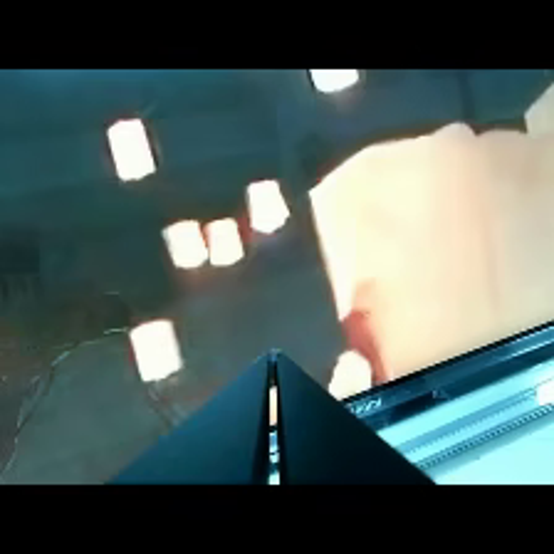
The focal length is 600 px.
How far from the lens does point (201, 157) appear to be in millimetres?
327

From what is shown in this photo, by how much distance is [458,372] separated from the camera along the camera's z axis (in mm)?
407

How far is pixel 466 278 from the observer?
40.4cm

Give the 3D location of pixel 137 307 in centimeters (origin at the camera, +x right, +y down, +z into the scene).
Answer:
(-6.5, 1.1, 32.1)

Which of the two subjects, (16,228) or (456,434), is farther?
(456,434)

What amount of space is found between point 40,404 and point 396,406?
0.726ft

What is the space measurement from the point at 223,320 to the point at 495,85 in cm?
24.4

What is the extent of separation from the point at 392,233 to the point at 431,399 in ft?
0.383

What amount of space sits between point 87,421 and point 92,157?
139 millimetres

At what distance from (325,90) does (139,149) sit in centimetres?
11.7

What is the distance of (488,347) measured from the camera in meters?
0.417

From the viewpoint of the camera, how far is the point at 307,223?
1.165 ft

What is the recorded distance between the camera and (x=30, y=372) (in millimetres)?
302

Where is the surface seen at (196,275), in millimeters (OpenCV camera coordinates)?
(-34, -6, 332)

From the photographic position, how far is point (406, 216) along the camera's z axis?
0.381 m

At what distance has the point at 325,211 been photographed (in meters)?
0.359

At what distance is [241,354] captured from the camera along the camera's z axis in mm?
346

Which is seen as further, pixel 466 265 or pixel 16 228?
pixel 466 265

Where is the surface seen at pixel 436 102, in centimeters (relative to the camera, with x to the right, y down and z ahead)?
(11.5, -11.9, 38.3)

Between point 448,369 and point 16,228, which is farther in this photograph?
point 448,369

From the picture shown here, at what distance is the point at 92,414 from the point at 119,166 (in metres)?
0.132
